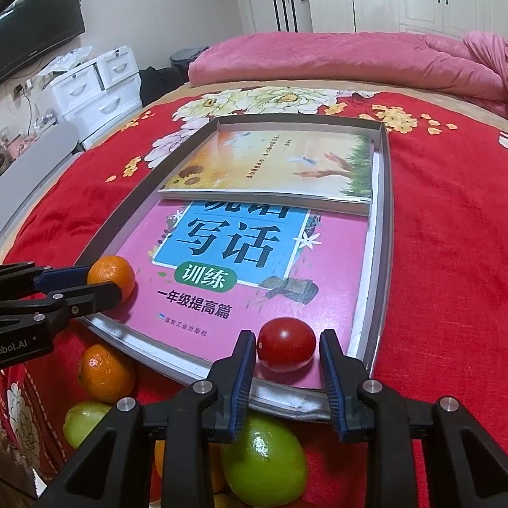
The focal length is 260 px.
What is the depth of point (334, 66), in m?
0.48
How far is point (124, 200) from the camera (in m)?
0.20
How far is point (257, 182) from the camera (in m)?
0.22
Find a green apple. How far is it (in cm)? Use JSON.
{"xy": [266, 463], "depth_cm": 8.5}
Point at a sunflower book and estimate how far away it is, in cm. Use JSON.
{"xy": [319, 170], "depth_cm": 22.8}
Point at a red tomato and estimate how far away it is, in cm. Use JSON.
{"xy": [287, 343], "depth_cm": 10.5}
